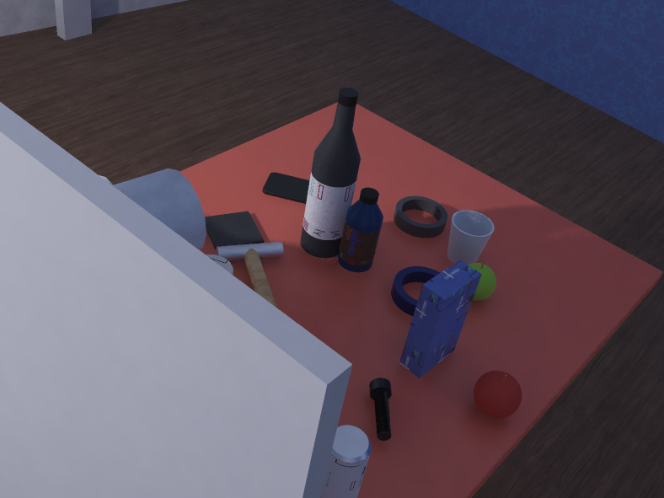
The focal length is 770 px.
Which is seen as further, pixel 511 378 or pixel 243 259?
pixel 243 259

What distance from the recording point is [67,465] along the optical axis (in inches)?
27.55

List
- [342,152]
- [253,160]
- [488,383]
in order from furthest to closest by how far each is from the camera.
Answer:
[253,160] → [342,152] → [488,383]

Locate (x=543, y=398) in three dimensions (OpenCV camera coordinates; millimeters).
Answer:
(318, 225, 1158)

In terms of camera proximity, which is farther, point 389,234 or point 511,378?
point 389,234

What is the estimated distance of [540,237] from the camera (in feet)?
4.855

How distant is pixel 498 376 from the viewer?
1.094 m

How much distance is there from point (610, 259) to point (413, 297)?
428 millimetres

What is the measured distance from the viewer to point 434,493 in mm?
1002

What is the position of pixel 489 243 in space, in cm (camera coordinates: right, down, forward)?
(29.5, -1.1, 144.1)

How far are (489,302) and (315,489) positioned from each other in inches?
35.40

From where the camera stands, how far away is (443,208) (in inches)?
57.61

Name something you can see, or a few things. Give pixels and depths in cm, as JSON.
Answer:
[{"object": "box", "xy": [439, 318], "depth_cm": 107.4}, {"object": "bolt", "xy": [382, 406], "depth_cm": 107.1}, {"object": "cup", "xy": [466, 242], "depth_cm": 133.0}]

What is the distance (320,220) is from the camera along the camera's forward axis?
1.286 m

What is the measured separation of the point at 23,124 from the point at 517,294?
99.0cm

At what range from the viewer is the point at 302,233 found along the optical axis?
133.6cm

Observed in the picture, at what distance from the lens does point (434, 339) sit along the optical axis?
110.7 centimetres

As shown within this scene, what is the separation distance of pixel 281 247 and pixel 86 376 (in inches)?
28.88
